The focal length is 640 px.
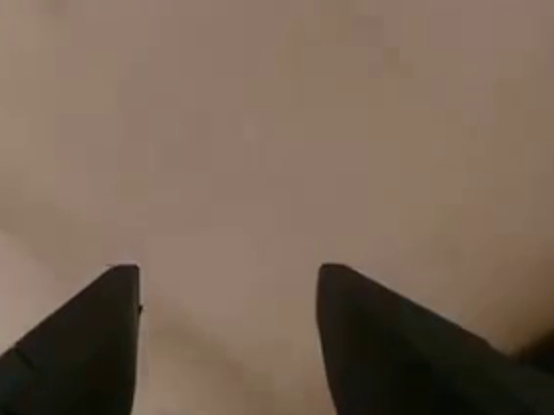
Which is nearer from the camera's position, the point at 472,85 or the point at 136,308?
the point at 136,308

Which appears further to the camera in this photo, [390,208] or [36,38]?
[390,208]

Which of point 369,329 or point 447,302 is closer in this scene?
point 369,329

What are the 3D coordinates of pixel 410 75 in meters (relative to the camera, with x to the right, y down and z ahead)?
(0.032, -0.033, 0.161)

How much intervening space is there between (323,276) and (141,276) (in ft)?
0.273

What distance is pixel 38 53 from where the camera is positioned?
149 millimetres

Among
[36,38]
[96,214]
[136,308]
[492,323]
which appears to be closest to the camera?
[136,308]

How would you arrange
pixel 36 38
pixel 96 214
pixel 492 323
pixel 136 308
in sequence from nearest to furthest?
pixel 136 308 < pixel 36 38 < pixel 96 214 < pixel 492 323

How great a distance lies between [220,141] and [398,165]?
0.047m

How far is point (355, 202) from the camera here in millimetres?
175

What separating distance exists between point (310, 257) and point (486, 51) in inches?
2.71

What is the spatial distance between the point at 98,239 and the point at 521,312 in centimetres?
12.2

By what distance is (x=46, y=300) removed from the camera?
0.179m

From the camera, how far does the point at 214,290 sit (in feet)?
0.603

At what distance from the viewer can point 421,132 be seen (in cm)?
16.8

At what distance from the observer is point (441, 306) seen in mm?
190

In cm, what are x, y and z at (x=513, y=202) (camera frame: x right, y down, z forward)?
(6.2, -0.2, 17.9)

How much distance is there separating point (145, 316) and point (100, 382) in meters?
0.118

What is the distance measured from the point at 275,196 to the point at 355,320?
8.2cm

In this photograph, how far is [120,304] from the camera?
0.083 meters

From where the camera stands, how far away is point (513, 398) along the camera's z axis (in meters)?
0.067

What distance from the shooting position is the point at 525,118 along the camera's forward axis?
0.169 m

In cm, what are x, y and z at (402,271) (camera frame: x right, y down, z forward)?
(3.4, 1.8, 18.6)
